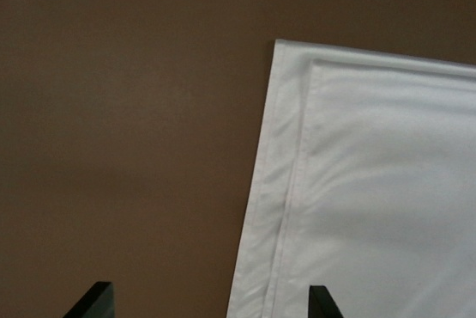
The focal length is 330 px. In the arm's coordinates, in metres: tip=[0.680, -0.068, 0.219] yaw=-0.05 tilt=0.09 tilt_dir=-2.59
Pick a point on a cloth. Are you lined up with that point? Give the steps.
Cloth: at (376, 204)
Going straight down, the gripper lands at: (237, 202)
Gap right in the image ≈ 0.155 m
Gap up in the image ≈ -0.003 m
Image right, in the arm's axes = (cos(yaw), sin(yaw)) = (cos(-0.05), sin(-0.05)) = (0.999, -0.050)
Image up, in the arm's axes = (-sin(yaw), cos(yaw)) = (0.050, 0.999)
Move = gap right * image right + gap up * image up = 0.155 * (0.999, -0.050) + (-0.003) * (0.050, 0.999) = (0.155, -0.011) m
Goal = tip + move = (0.680, -0.068) + (0.155, -0.011) = (0.835, -0.079) m
Length of the move = sqrt(0.155^2 + (-0.011)^2) = 0.155 m
Lined up (within 0.02 m)? 0.155 >= 0.02, so no
